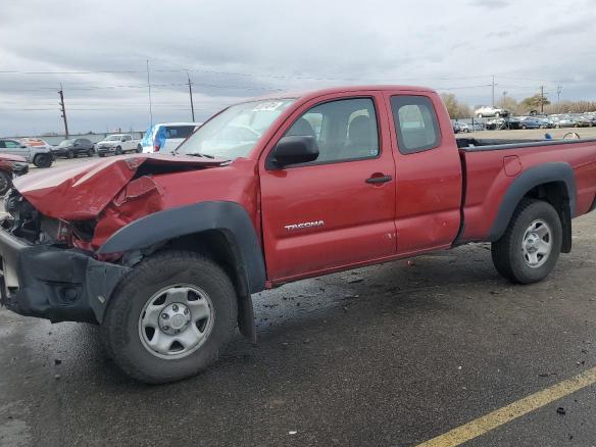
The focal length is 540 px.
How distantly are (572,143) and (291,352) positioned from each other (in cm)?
363

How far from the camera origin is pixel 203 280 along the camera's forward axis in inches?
136

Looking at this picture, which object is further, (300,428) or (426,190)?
(426,190)

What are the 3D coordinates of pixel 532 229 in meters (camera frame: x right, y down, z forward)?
(2.30, 0.06, 5.28)

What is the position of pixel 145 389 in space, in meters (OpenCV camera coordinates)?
(-0.98, 1.06, 3.45)

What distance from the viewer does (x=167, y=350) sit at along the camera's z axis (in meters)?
3.43

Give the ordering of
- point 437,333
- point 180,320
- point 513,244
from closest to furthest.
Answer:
1. point 180,320
2. point 437,333
3. point 513,244

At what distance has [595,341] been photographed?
3.96 metres

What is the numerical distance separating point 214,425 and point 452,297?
2881 mm

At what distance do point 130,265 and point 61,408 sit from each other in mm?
932

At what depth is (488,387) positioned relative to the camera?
3.32 m

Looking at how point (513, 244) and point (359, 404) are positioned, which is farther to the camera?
point (513, 244)

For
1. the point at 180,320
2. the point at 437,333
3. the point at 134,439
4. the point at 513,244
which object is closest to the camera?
the point at 134,439

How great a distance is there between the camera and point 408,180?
433 cm

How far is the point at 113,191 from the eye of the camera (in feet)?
10.5

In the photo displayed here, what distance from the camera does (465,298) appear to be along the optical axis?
16.6 ft

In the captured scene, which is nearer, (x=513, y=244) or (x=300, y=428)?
(x=300, y=428)

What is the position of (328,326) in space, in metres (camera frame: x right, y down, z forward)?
(0.25, 0.85, 4.48)

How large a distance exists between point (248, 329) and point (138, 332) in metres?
0.75

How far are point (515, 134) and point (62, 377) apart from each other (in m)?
51.5

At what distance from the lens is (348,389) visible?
336 centimetres

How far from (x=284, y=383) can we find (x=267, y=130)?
1.76m

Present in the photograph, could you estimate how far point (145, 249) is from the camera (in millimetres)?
3381
